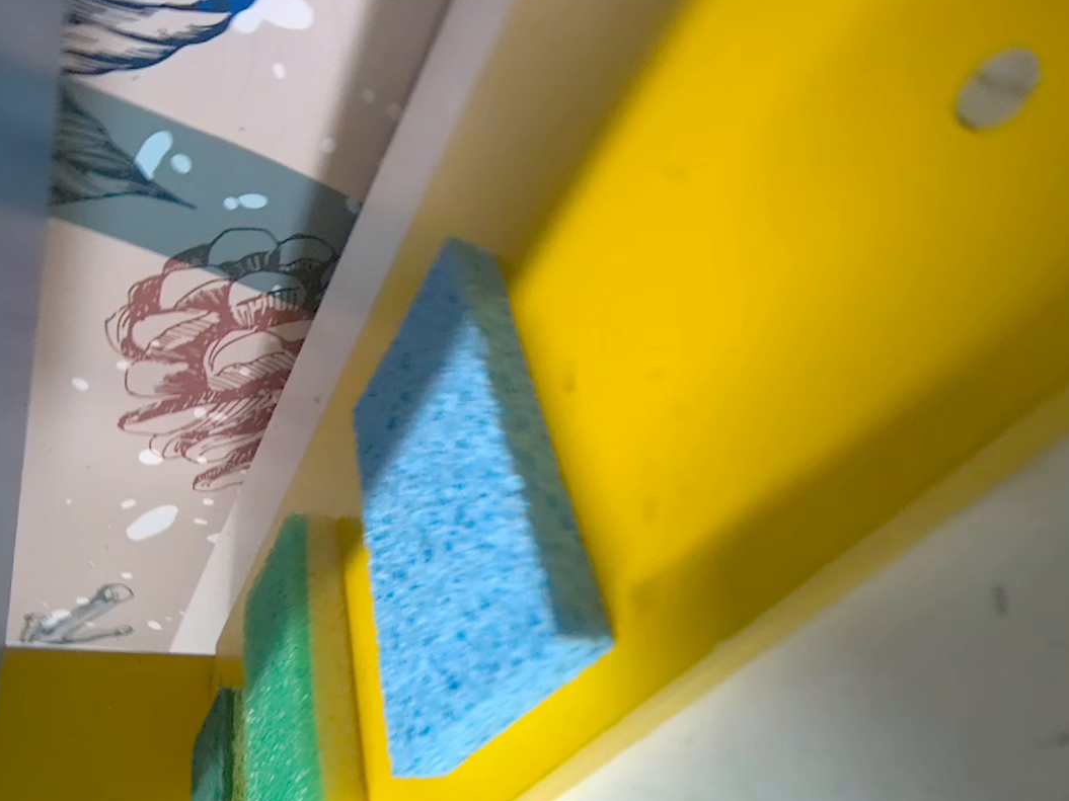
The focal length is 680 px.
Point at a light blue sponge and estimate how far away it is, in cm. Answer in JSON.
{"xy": [491, 623], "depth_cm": 14.8}
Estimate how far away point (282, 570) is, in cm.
27.4
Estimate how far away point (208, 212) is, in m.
0.410
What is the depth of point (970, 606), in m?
0.094
